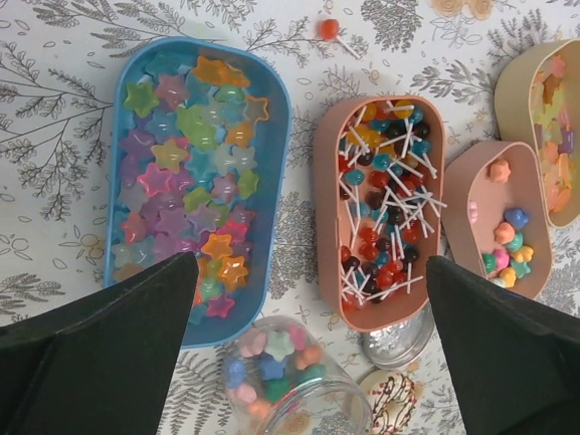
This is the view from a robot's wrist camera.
gripper tip distance to the green candy near [275, 388] = 0.156 m
